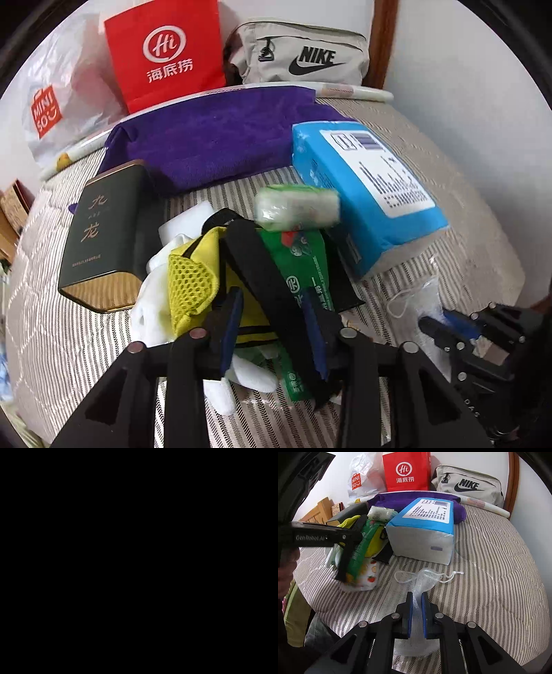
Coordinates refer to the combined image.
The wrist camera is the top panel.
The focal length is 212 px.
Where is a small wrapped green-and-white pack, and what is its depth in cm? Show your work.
Location: (295, 207)
Endpoints: (254, 208), (340, 208)
Apparent size = 340 - 254 = 86 px
Physical size ≈ 5.5 cm
Depth = focal length * physical size / apparent size = 212 * 5.5 / 86 = 13.6 cm
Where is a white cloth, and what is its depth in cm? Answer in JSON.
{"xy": [152, 310], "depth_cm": 9.8}
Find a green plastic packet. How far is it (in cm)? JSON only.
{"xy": [307, 275], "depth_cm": 12.9}
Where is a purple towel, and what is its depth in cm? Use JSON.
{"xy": [213, 138], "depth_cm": 26.7}
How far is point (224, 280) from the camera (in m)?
0.11
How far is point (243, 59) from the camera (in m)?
0.33
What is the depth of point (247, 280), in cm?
11.5
